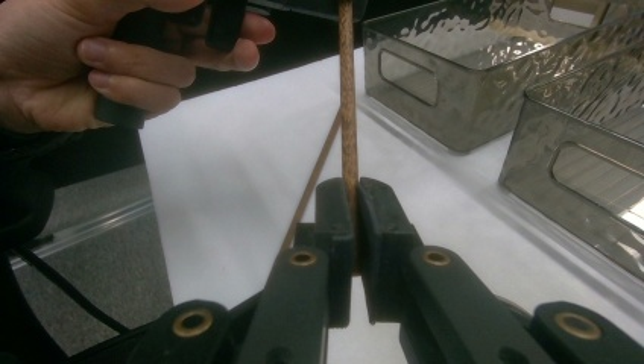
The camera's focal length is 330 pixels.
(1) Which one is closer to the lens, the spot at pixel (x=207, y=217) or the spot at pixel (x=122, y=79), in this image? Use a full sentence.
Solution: From the camera's viewpoint, the closer of the spot at pixel (x=207, y=217) and the spot at pixel (x=122, y=79) is the spot at pixel (x=122, y=79).
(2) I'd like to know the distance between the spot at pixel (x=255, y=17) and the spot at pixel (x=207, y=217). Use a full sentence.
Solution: The actual distance between the spot at pixel (x=255, y=17) and the spot at pixel (x=207, y=217) is close to 150 mm.
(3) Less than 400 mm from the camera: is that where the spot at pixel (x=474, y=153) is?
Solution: yes
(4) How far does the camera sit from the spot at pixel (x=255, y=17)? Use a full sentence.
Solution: The estimated depth of the spot at pixel (x=255, y=17) from the camera is 200 mm.
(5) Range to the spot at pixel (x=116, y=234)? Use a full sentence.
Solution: By my estimate, the spot at pixel (x=116, y=234) is 1146 mm from the camera.
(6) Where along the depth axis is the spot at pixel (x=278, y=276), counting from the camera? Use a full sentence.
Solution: The distance between the lens and the spot at pixel (x=278, y=276) is 62 mm.
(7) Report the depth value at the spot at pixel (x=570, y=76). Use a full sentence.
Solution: By my estimate, the spot at pixel (x=570, y=76) is 218 mm from the camera.
